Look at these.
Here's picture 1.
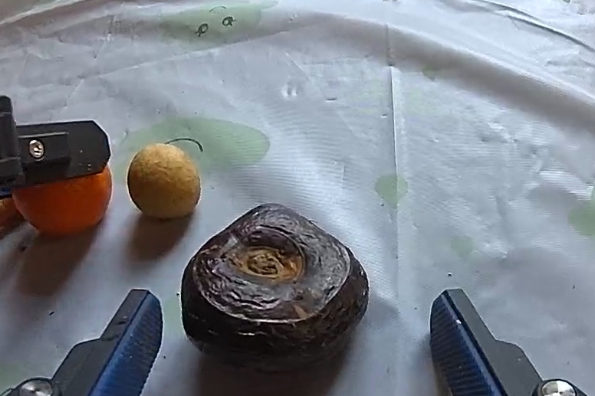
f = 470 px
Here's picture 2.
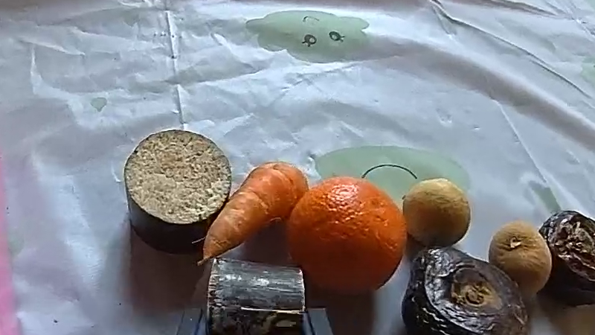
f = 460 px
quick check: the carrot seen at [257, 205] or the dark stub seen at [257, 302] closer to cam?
Closer: the dark stub
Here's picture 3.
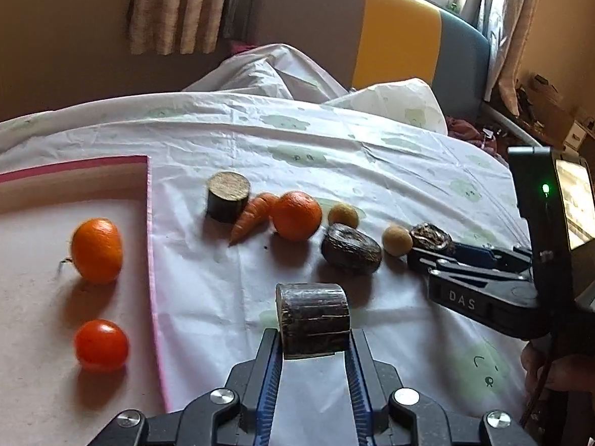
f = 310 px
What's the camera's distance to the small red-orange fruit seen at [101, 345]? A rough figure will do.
About 0.12 meters.
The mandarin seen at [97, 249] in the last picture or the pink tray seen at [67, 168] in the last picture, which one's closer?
Closer: the mandarin
